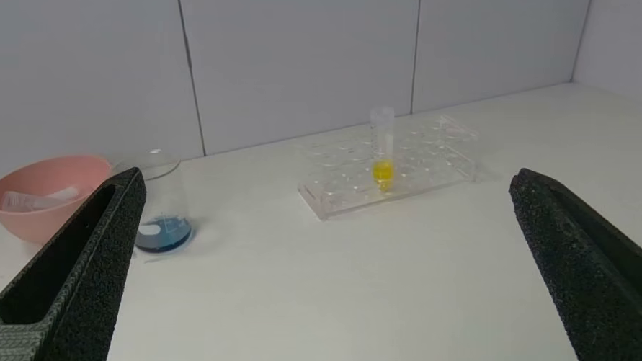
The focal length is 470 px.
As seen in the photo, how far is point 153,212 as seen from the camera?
520 mm

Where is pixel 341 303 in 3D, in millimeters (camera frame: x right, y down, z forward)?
(20, 125, 471)

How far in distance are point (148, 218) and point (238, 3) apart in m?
0.349

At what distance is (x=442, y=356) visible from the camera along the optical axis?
0.418m

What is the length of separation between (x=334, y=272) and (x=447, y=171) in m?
0.266

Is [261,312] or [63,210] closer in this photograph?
[261,312]

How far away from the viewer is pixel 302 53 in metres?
0.758

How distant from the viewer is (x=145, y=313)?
46.4cm

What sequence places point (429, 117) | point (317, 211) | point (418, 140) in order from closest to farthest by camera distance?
point (317, 211), point (418, 140), point (429, 117)

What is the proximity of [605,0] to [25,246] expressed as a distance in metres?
1.061

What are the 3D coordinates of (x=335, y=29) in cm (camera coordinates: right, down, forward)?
(2.2, -24.4, 76.2)

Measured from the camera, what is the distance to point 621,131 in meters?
0.785

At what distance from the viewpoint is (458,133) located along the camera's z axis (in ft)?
2.594

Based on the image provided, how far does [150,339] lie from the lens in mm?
435

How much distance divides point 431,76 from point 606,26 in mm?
354

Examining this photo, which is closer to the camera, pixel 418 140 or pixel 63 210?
pixel 63 210

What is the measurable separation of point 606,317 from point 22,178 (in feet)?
2.177

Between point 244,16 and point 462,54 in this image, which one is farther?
point 462,54

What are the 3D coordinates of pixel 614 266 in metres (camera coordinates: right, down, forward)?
(0.054, 0.016, 0.089)

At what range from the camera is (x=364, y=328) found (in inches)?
17.53

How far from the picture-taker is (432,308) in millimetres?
467

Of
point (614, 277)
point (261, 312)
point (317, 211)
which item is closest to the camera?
point (614, 277)

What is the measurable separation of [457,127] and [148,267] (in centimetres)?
54.7
